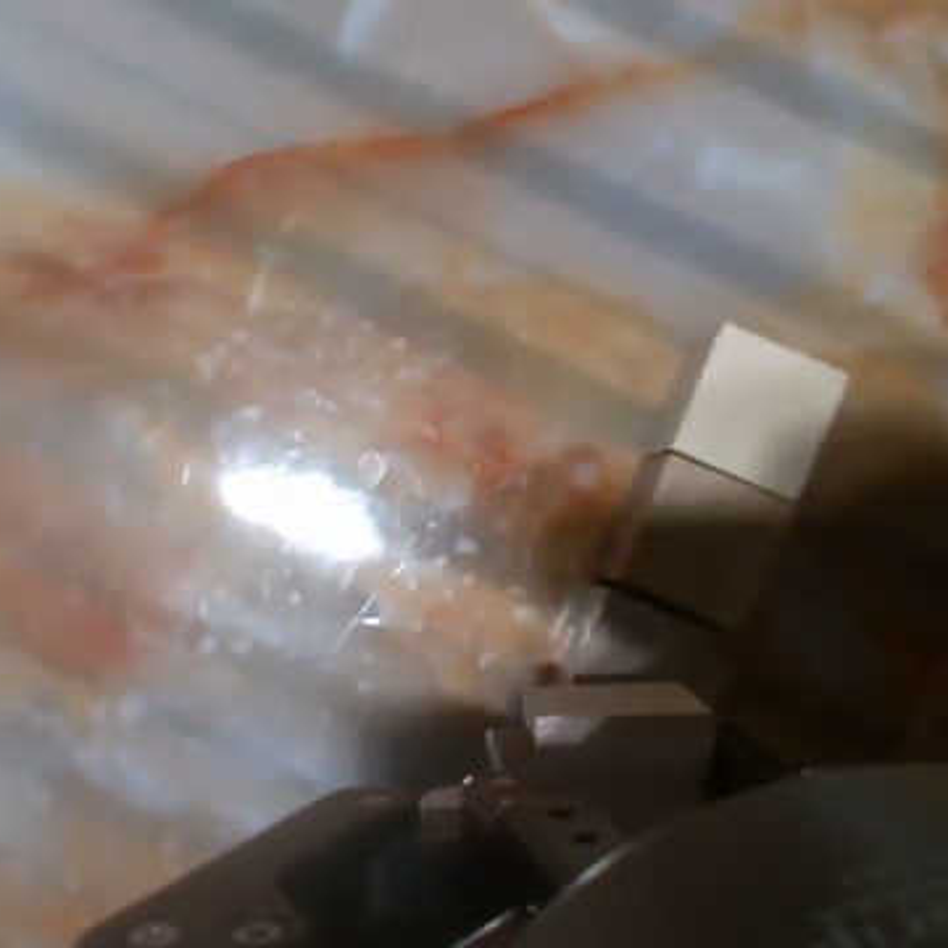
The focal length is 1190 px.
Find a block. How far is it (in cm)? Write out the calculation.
Pixel: (764, 393)
Endpoints: (693, 382), (821, 438)
Span in pixels = √((821 - 693)² + (438 - 382)²) = 140 px
Real span ≈ 2.9 cm
Distance = focal length × real span / span in pixels = 1190 × 2.9 / 140 = 24.6 cm
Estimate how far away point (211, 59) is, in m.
0.289
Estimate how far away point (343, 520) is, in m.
0.284
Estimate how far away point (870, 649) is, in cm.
28.3
